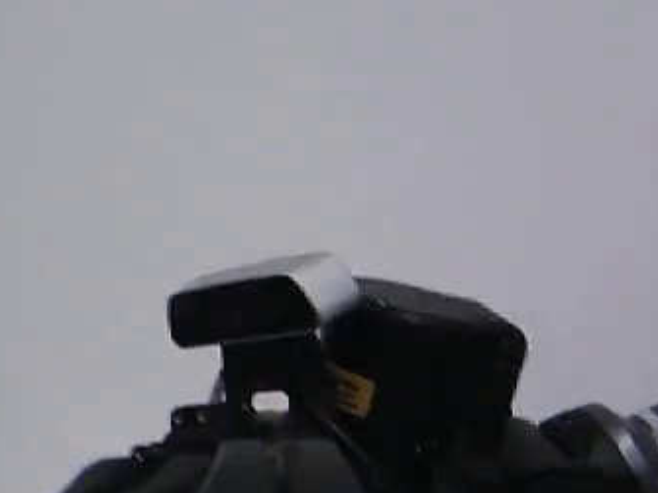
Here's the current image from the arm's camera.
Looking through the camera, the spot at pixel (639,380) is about 72.5 cm away.
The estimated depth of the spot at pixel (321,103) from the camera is 70.6 cm.
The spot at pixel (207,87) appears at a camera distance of 71.9 cm.
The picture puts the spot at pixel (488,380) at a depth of 36.0 cm.
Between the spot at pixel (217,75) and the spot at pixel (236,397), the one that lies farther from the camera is the spot at pixel (217,75).
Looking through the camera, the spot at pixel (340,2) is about 68.1 cm away.
